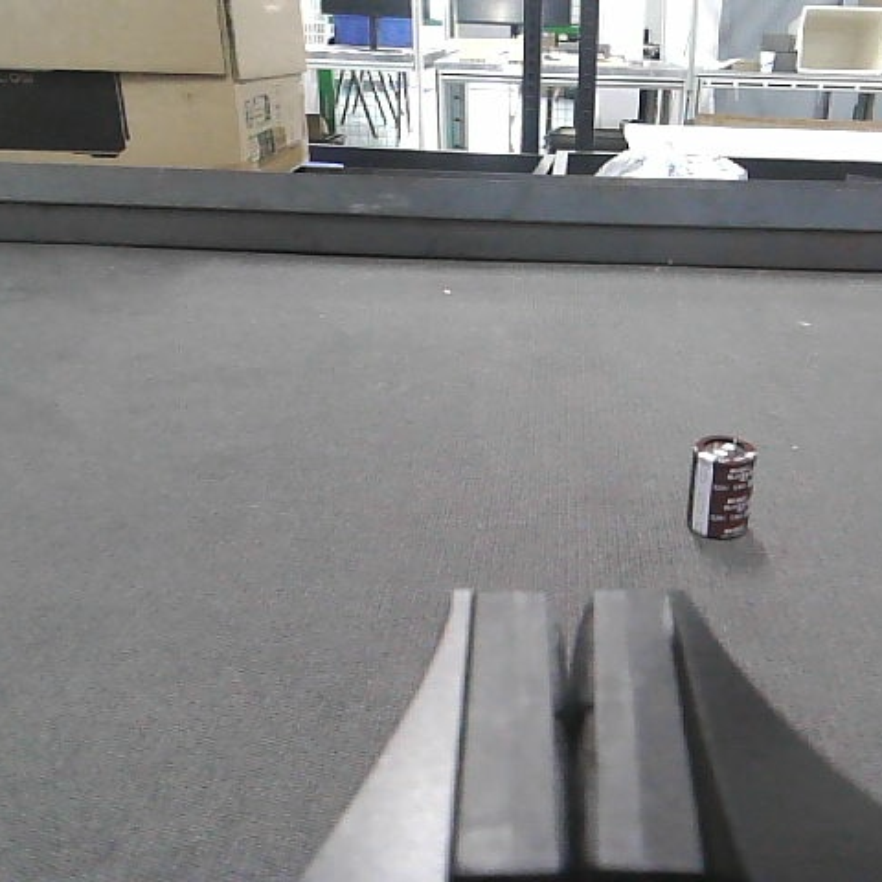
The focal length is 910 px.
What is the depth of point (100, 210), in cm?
88.2
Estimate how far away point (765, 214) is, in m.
0.879
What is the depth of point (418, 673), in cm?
35.7
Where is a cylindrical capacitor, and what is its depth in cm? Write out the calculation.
Pixel: (721, 486)
Edge pixels: (715, 540), (726, 435)
Size in pixels = √((726 − 715)² + (540 − 435)²) = 106 px
Actual size ≈ 5.1 cm
Depth = focal length × actual size ÷ size in pixels = 910 × 5.1 ÷ 106 = 43.8 cm
